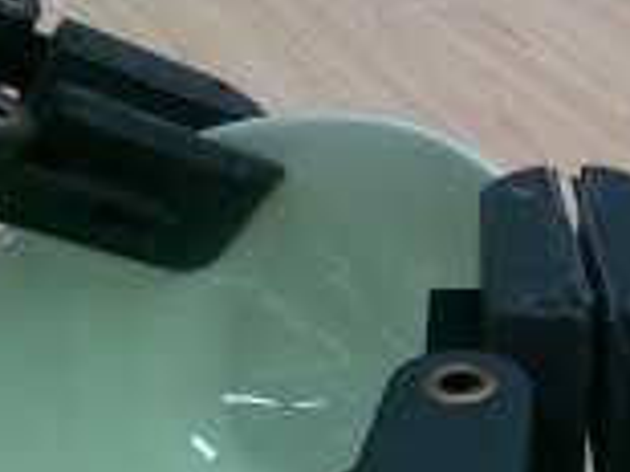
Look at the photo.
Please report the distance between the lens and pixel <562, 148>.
35.9 centimeters.

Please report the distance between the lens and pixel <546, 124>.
37.1 centimeters.

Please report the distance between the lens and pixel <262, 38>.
39.8 centimeters.

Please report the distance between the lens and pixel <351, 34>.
40.8 centimeters.

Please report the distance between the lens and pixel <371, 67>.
38.9 centimeters.

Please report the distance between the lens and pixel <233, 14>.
41.0 centimeters.

